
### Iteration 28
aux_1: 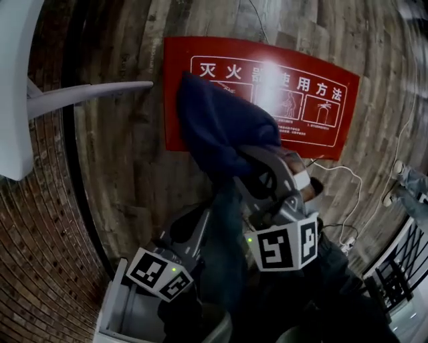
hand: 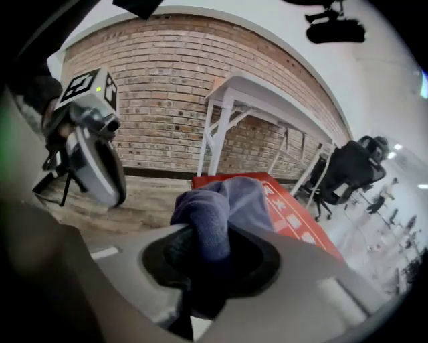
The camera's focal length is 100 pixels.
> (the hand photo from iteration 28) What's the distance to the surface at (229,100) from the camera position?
11.0 inches

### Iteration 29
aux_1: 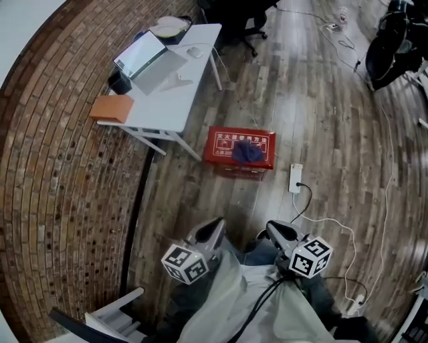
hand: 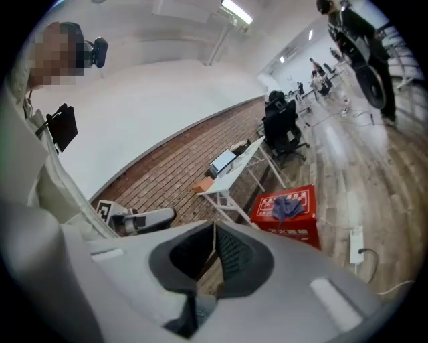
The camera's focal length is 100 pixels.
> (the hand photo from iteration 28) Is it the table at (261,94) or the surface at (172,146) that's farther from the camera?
the surface at (172,146)
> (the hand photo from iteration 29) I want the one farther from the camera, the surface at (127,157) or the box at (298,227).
the surface at (127,157)
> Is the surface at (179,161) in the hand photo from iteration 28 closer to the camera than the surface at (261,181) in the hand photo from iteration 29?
yes
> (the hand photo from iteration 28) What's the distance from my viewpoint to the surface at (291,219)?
5.1 inches
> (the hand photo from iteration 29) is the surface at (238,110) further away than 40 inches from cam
yes
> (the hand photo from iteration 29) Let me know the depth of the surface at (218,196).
39.5 inches
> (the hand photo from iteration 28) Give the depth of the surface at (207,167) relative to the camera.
39.7 inches
